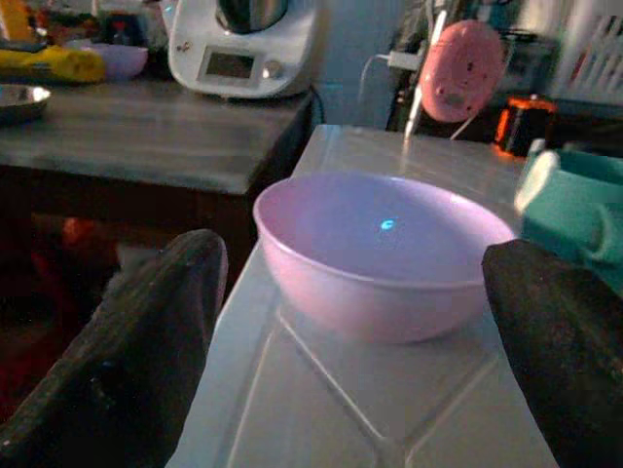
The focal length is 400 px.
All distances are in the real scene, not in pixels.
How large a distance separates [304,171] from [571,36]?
1.620ft

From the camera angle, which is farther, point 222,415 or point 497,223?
point 497,223

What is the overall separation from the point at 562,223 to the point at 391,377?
14.0cm

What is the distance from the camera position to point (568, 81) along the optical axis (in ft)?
2.085

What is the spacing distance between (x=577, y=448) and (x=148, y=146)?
513 mm

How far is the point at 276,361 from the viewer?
193 mm

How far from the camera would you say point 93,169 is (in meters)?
0.440

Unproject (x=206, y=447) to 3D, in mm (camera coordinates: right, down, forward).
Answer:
(-40, 84, 151)

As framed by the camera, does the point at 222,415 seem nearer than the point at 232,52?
Yes

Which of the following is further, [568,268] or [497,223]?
[497,223]

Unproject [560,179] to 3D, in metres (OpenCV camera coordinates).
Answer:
(0.146, -0.028, 0.230)

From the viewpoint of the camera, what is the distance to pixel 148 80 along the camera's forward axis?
3.024 feet

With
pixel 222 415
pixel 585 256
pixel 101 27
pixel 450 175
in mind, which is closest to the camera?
pixel 222 415

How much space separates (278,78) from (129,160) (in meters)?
0.402

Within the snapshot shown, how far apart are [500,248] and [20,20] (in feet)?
3.758

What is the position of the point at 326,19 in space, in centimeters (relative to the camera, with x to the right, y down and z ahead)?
(3.4, -44.1, 83.1)

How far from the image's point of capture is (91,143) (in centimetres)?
48.2

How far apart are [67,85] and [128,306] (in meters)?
0.919

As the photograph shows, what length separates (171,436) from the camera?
0.070m

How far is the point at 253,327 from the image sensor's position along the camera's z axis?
21.4 cm

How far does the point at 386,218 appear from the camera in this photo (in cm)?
27.2

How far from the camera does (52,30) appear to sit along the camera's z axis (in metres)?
0.916

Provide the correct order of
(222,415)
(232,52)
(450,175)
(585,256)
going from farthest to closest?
(232,52)
(450,175)
(585,256)
(222,415)
